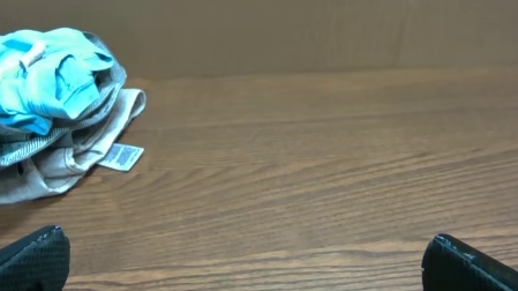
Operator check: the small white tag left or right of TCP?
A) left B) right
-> A) left
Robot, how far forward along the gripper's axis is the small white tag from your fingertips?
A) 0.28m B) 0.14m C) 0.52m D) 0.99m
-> A) 0.28m
